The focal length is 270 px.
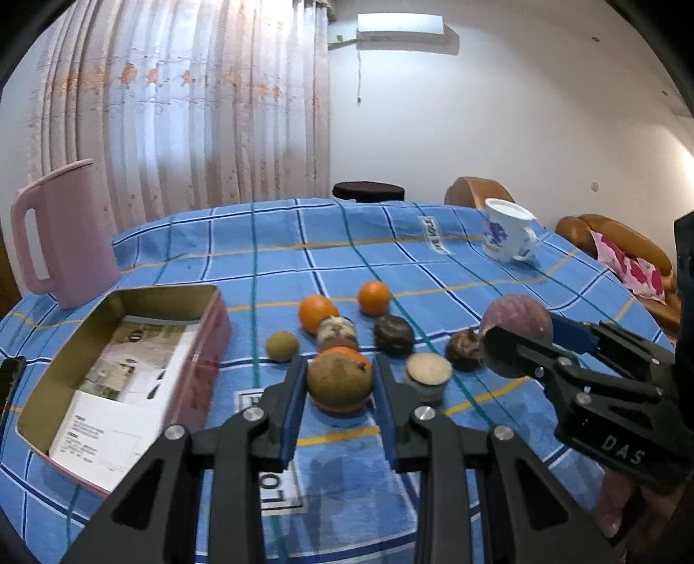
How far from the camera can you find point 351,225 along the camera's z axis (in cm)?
43.7

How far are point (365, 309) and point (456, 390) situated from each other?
12.0cm

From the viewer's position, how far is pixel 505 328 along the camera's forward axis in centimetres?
11.5

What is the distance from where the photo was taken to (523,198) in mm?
2058

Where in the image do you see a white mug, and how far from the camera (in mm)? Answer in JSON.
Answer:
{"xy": [508, 234], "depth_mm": 383}

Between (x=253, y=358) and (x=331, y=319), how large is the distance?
0.243ft

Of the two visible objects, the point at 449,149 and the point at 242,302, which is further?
the point at 449,149

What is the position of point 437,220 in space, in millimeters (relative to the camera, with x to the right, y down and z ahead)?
(183, -143, 462)

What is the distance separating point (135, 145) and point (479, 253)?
1218 millimetres

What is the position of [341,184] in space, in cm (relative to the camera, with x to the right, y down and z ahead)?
(1.7, -95.3, 211.8)

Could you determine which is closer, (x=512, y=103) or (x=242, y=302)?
(x=242, y=302)

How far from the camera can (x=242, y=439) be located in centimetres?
6.4

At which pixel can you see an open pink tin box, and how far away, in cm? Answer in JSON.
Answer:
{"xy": [208, 330], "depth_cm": 18.6}

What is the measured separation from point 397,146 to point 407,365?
257.6cm

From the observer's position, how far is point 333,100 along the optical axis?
2.058m

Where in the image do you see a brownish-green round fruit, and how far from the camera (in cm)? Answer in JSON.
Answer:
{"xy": [341, 384], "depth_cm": 10.4}

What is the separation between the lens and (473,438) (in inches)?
2.63

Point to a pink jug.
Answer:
(70,234)

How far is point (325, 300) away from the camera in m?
0.243

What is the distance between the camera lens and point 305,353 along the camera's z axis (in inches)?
8.70
